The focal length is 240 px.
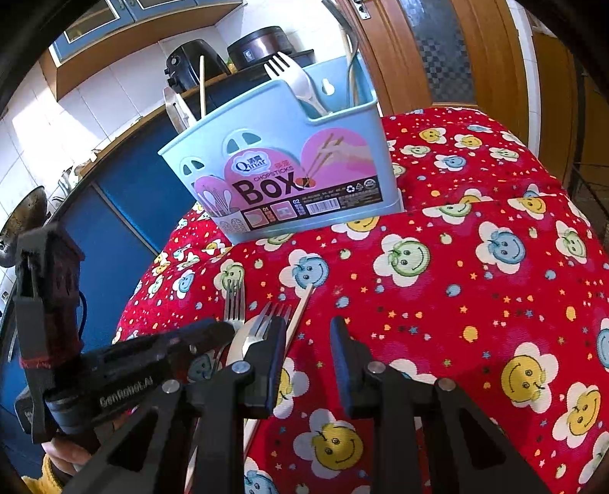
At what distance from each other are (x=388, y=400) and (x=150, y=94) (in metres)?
1.393

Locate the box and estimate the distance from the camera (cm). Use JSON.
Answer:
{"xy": [290, 181], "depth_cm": 17.5}

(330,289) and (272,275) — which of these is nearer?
(330,289)

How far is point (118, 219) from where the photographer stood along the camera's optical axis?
1.558 feet

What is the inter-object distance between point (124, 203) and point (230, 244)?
1.482ft

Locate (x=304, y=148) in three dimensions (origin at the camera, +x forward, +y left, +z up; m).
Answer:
(0.152, 0.000, 0.068)

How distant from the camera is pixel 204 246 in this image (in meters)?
0.306

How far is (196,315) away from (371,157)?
0.684ft

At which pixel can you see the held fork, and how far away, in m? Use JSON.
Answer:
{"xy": [234, 304], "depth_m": 0.189}

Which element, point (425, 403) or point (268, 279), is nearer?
point (425, 403)

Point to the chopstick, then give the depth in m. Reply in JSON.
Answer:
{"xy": [302, 308], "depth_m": 0.159}

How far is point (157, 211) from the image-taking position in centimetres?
56.8

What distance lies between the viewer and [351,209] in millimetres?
186

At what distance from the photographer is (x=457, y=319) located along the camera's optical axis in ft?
0.354

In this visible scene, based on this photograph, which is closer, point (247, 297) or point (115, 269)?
point (247, 297)

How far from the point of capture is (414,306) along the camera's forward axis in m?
0.127

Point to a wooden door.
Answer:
(440,47)

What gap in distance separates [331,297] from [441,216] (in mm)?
100

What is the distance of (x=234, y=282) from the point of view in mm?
202

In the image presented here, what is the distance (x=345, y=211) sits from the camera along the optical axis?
0.188m

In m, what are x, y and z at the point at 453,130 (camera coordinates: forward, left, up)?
(0.247, -0.202, 0.165)
